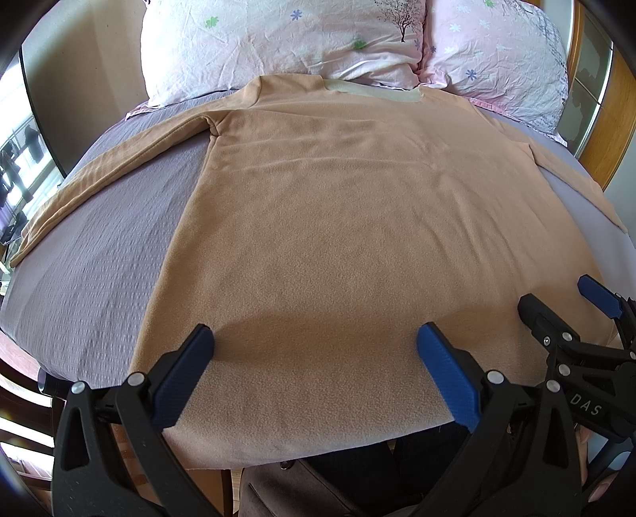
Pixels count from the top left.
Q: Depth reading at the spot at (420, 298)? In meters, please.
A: 0.12 m
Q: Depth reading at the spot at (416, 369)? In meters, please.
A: 0.10 m
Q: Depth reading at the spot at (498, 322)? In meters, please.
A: 0.11 m
